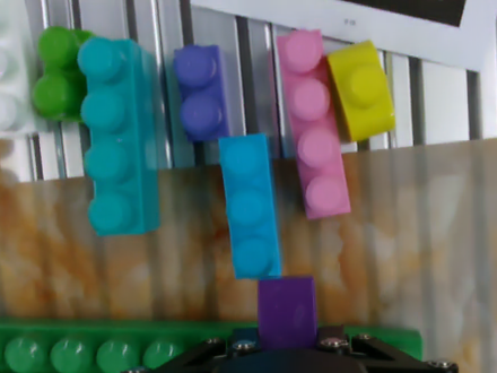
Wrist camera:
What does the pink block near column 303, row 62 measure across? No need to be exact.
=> 3 cm
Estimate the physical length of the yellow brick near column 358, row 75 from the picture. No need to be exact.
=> Roughly 6 cm at its longest.
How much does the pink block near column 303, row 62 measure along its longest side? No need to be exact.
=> It's about 12 cm long.
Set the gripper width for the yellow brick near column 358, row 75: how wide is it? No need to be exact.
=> About 3 cm.
